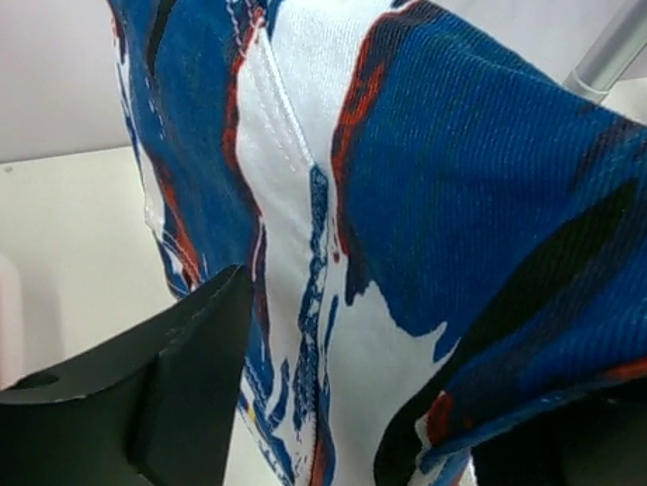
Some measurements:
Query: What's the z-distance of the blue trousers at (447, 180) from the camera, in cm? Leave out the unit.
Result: 9
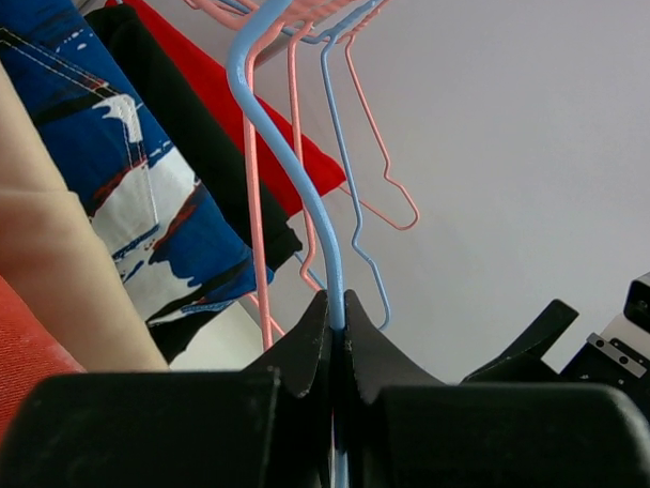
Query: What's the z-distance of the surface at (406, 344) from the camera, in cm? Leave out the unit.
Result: 73
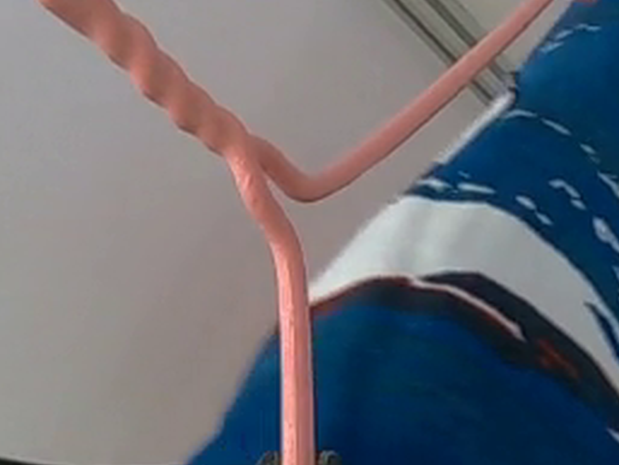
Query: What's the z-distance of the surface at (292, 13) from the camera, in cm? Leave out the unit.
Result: 71
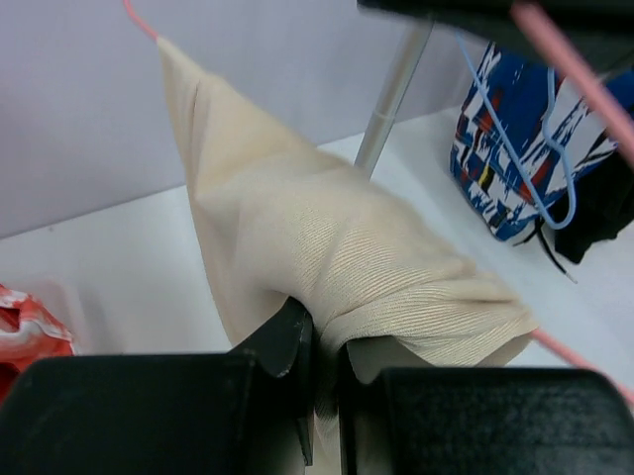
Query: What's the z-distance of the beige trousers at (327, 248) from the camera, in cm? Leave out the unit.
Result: 11
